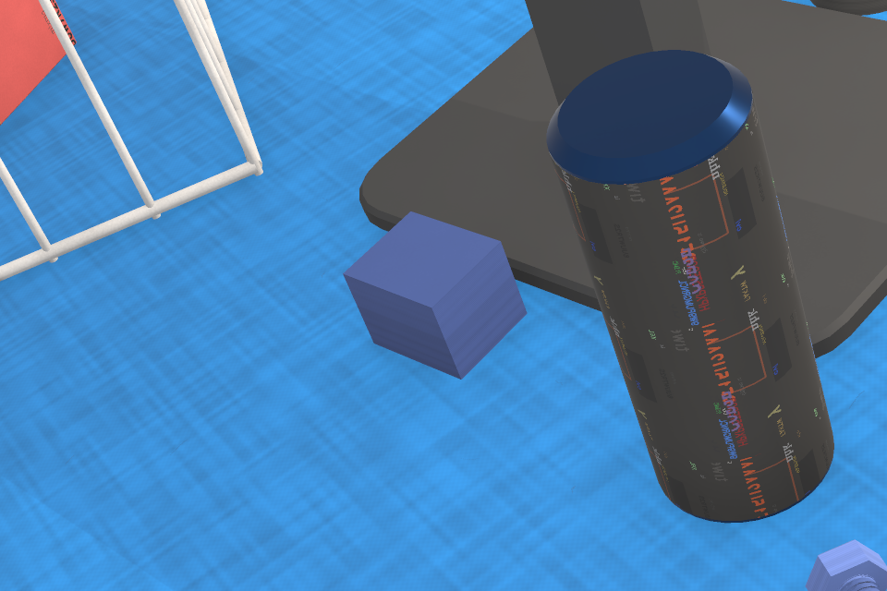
Input: In this image, is the block at (436, 294) over 27 centimeters away from the camera? (Y/N)
Output: Y
Input: Can you see whether the spot at pixel (483, 93) or the spot at pixel (516, 403) is farther from the camera?
Output: the spot at pixel (483, 93)
Input: Any idea how far the can at (696, 281) is from the block at (436, 294)? [cm] Roughly is fine.
Output: 15 centimeters
Input: Depth reading at the can at (696, 281)? [cm] Roughly is fine.
Output: 44 centimeters
Input: Say whether the spot at pixel (640, 115) sits closer to the lens than the spot at pixel (480, 223) does. (Y/N)
Output: Y
